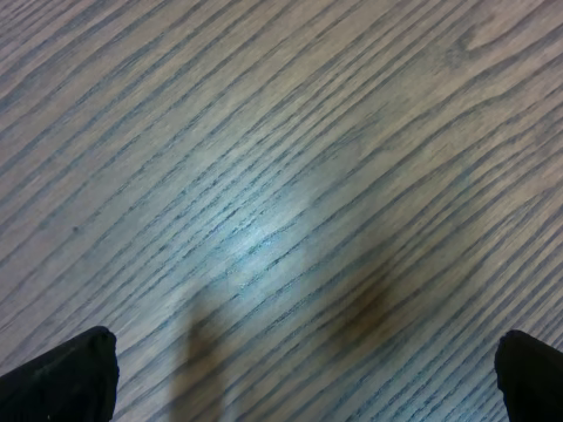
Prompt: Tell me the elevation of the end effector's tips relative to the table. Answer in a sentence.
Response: The drop is 5.3 cm.

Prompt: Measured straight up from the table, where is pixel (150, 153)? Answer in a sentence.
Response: It's 0.0 cm up.

